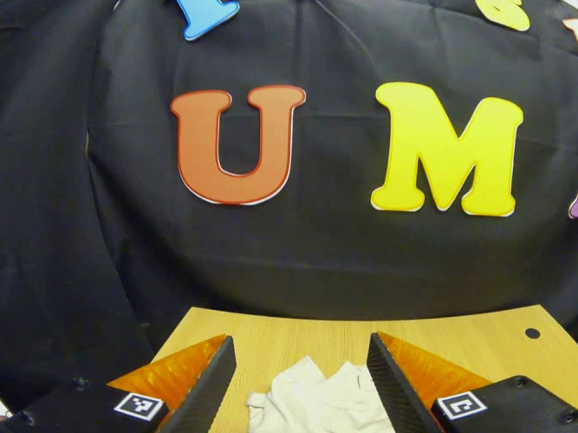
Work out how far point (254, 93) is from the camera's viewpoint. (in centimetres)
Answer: 43.9
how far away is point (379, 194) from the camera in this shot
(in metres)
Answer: 0.460
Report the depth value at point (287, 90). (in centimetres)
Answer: 43.4
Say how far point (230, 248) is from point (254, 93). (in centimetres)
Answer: 32.5
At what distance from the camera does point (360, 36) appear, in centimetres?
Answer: 38.7
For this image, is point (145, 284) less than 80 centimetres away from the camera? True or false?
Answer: True
